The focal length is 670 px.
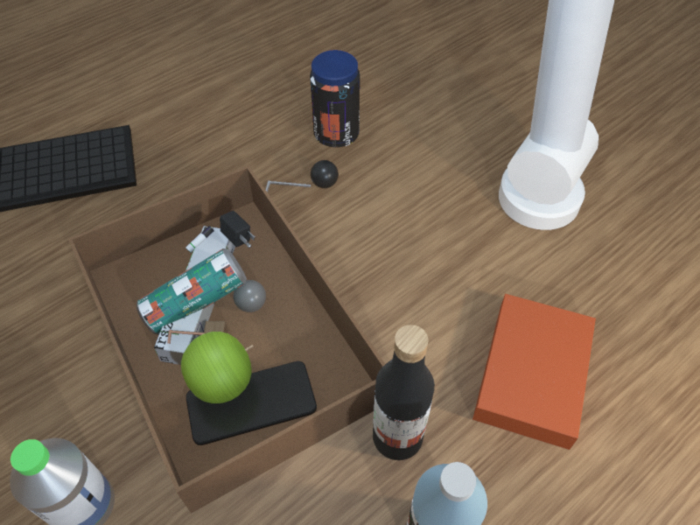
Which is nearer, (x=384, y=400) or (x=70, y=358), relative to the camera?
(x=384, y=400)

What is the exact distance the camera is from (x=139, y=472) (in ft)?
2.50

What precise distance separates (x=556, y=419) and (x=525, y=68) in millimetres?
681

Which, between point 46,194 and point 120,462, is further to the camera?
point 46,194

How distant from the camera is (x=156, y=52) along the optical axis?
1217 millimetres

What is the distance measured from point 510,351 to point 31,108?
88.5 cm

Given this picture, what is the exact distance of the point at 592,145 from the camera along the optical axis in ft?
2.99

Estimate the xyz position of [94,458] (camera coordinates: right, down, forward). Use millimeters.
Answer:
(-297, 227, 773)

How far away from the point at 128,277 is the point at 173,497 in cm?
31.7

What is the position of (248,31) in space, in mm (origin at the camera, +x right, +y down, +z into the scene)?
(-192, -434, 1253)

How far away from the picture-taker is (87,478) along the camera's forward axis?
66.7 centimetres

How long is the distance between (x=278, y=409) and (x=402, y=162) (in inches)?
17.84

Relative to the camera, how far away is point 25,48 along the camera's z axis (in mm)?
1226

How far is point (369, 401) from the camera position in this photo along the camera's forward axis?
774 mm

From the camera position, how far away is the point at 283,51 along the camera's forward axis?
1218mm

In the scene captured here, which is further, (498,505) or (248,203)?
(248,203)

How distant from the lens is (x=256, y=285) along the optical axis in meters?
0.86

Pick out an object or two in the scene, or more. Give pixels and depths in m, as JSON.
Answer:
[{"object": "ball", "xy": [249, 297], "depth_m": 0.854}, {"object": "charger", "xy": [235, 229], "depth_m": 0.879}, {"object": "bottle", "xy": [59, 483], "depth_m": 0.636}]
